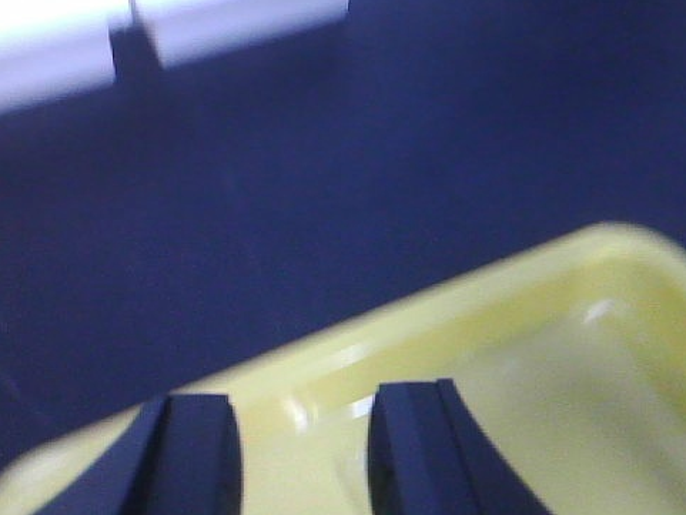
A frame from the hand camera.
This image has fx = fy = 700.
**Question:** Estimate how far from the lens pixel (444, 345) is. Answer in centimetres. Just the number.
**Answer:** 32.7

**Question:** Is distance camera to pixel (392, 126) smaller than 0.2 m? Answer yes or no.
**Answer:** no

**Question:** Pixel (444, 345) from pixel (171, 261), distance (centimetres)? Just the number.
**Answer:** 14.4

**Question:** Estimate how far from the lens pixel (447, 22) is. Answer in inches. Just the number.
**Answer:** 19.4

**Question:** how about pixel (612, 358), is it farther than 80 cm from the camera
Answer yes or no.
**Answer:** no

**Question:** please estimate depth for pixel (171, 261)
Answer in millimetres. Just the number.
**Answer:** 360

